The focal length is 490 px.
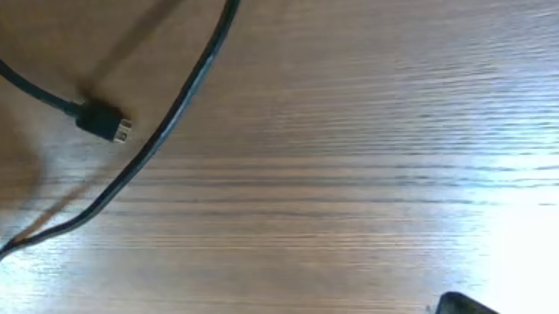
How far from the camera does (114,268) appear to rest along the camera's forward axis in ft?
0.988

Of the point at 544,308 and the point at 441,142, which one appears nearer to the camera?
the point at 441,142

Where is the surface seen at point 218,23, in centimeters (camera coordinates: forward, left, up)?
(22.0, 2.8, 6.2)

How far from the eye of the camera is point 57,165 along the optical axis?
26.5 centimetres

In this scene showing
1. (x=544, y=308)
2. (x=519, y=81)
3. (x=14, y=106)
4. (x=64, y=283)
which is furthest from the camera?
(x=64, y=283)

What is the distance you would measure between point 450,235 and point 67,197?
0.214 m

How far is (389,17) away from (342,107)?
0.046m

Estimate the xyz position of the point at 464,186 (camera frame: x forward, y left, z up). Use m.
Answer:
(0.255, -0.089, -0.014)

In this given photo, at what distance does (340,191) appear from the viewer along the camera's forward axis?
0.261m

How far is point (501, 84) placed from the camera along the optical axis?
8.97 inches

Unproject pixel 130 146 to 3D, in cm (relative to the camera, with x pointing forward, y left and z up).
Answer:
(25.6, 8.2, 0.6)

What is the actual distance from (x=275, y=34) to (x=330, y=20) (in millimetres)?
25

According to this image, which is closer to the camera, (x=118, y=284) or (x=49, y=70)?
(x=49, y=70)

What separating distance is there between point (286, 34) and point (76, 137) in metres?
0.128

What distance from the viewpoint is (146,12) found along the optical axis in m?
0.219

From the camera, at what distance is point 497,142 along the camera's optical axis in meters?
0.242

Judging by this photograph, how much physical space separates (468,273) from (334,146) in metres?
0.105

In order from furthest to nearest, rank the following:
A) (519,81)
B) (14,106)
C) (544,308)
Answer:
(544,308)
(14,106)
(519,81)

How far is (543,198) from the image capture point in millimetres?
255

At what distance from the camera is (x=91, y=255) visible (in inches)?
11.72

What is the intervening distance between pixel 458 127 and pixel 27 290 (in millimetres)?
291

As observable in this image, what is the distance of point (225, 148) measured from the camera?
0.253 metres

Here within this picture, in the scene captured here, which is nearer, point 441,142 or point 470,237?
point 441,142
